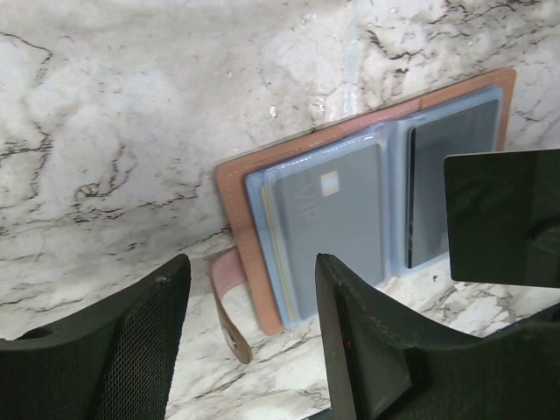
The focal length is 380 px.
distance camera point <541, 34>
[A] 7.7 in
[B] 4.3 in
Answer: A
How far does point <108, 275> lie from the point of view of this shot?
[A] 6.1 in
[B] 3.0 in
Answer: A
Say whether point <404, 244> is located less than 6 in from the camera that shot this.
[A] Yes
[B] No
Answer: B
